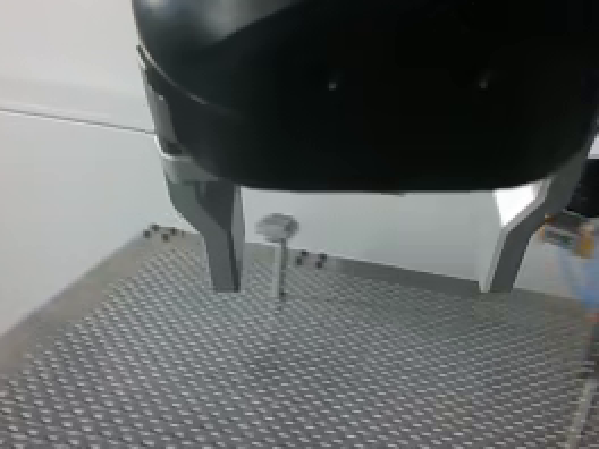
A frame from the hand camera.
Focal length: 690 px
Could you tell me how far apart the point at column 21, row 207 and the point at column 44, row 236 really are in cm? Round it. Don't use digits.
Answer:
Nine centimetres
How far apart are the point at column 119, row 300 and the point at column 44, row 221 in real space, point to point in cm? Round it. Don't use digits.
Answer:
Ninety-two centimetres
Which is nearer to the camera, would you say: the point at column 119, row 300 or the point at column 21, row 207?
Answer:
The point at column 119, row 300
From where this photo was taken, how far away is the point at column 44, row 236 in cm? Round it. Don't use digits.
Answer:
One hundred sixty-nine centimetres
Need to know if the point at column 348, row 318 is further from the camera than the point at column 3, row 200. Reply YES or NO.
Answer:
NO
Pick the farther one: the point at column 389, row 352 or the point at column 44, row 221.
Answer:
The point at column 44, row 221
